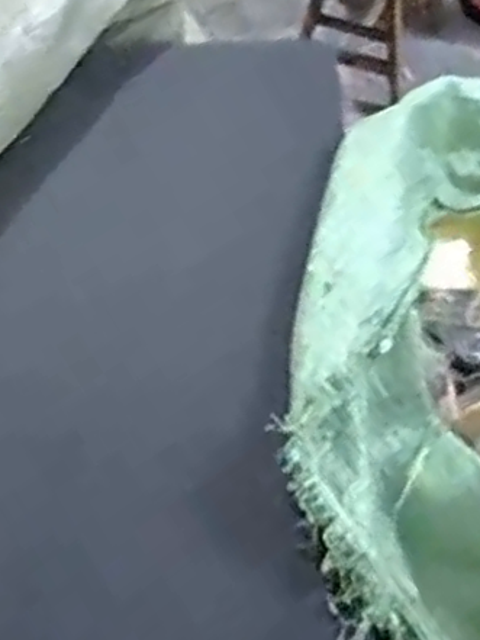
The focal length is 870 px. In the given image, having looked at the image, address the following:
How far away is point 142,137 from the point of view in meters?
1.02

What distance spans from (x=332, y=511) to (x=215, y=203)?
443mm

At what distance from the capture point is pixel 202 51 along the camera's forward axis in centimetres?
101.1

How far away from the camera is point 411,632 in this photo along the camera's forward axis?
70.1 cm

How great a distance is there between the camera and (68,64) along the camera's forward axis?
0.94m

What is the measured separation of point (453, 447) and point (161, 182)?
446 millimetres

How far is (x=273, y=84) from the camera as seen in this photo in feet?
3.31

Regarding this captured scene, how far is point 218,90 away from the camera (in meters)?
1.02

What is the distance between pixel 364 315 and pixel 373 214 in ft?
0.35

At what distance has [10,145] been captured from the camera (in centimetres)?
94.3

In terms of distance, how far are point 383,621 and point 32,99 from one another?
602 millimetres

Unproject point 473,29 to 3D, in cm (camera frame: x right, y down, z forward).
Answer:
(60.8, -76.0, 215.3)

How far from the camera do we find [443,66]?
2044 millimetres

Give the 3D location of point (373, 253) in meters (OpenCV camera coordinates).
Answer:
(0.128, -0.064, 0.829)

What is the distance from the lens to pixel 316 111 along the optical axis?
100.5 cm

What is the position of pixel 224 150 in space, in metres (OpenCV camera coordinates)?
(-0.019, -0.201, 1.026)
